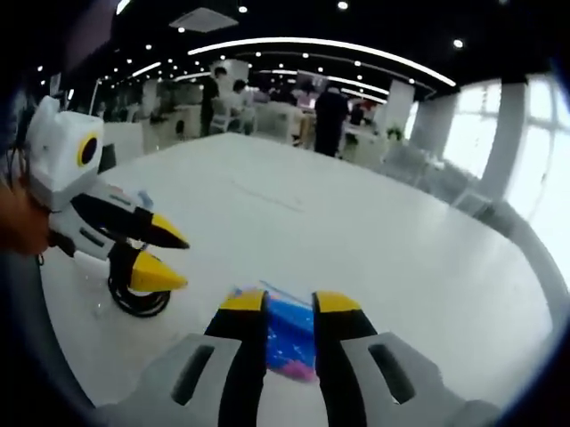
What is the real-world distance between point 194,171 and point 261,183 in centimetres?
23.4

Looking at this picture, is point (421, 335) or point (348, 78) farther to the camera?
point (348, 78)

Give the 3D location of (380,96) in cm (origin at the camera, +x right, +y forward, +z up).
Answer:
(305.9, 494.5, 378.6)

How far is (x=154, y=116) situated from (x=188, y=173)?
19.931 feet

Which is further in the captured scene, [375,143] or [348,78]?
[348,78]

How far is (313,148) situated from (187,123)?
3.53 metres

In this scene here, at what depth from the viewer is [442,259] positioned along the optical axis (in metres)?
0.37

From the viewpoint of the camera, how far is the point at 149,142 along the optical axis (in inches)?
140.81

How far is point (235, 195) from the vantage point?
0.47 meters

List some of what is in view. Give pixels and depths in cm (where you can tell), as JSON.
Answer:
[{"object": "coiled black cable", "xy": [138, 298]}, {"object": "packet", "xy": [289, 342], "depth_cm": 17.5}]

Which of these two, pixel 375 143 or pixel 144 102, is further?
pixel 144 102

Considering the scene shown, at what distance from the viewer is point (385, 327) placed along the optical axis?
217 millimetres

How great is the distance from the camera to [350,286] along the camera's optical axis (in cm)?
28.2

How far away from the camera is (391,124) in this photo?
458.4cm

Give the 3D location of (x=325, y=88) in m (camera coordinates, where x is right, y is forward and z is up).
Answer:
(0.648, 2.819, 2.157)

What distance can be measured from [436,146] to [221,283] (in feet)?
16.76

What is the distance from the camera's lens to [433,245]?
422mm

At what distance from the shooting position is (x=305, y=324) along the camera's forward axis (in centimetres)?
18.6
